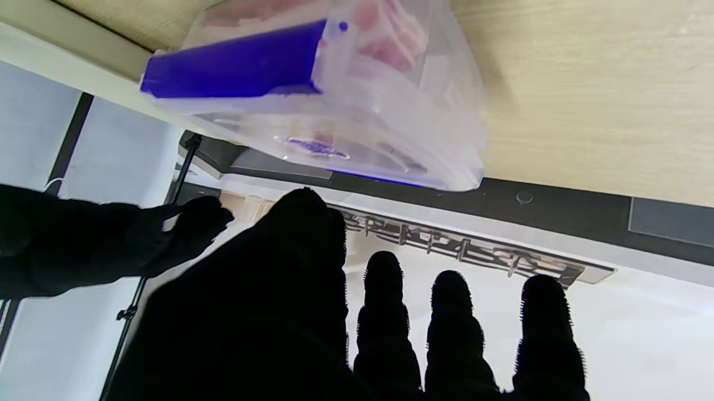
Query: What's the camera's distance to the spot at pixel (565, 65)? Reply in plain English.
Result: Around 0.155 m.
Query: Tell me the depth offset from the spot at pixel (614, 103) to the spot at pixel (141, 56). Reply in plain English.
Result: Depth difference is 0.165 m.
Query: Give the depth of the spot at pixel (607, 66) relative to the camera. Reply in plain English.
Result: It's 0.147 m away.
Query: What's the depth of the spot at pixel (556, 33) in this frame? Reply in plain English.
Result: 0.136 m, roughly.
